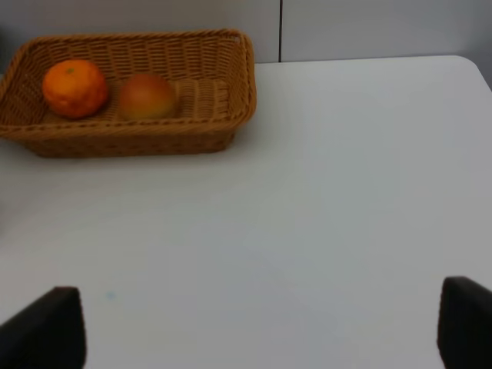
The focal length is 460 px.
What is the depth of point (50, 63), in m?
0.578
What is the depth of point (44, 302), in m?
0.105
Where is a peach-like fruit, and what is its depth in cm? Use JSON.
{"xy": [146, 95], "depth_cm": 51.0}
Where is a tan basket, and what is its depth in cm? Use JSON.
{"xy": [244, 81], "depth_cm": 52.0}
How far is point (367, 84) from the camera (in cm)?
60.1
